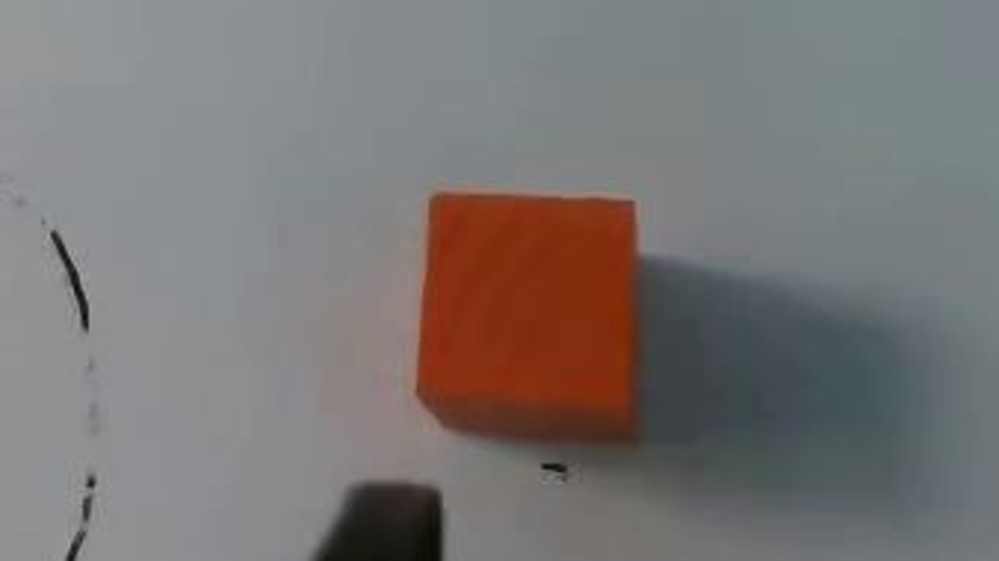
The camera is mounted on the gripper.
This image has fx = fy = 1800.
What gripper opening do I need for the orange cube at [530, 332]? roughly 4.7 centimetres
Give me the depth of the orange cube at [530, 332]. roughly 40.2 centimetres
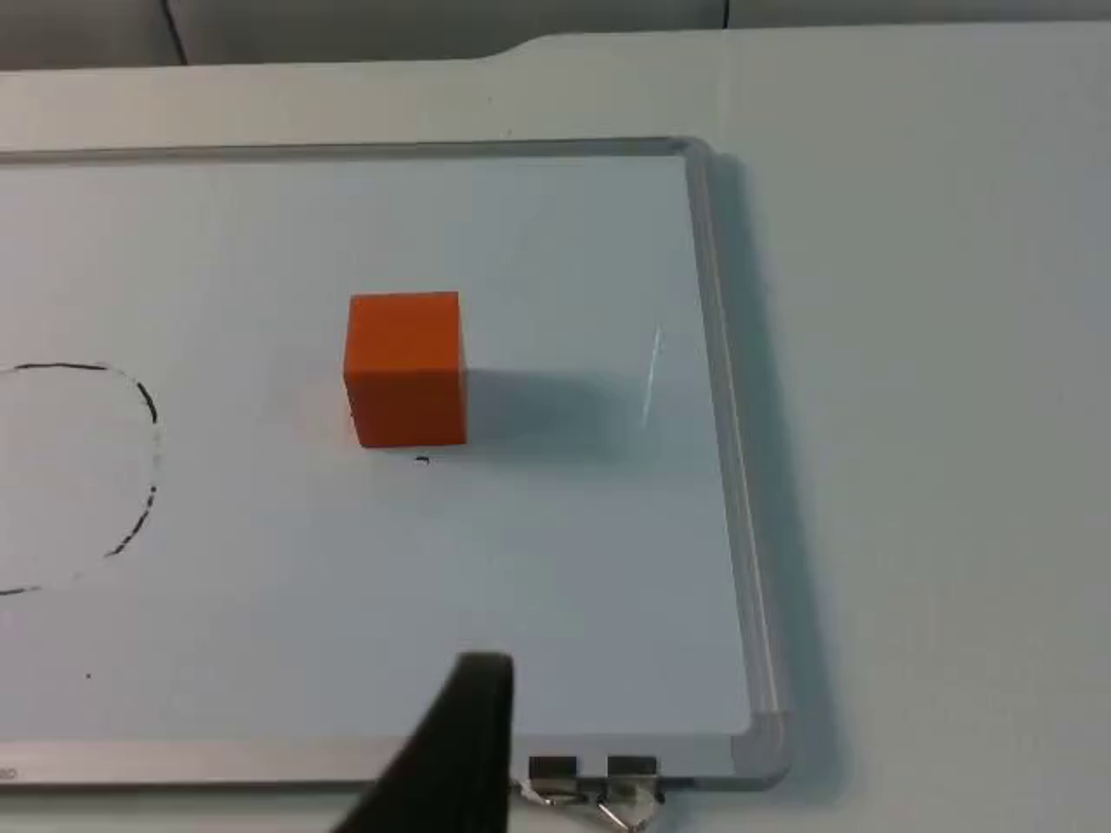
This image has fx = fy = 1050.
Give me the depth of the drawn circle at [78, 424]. roughly 49.7 centimetres
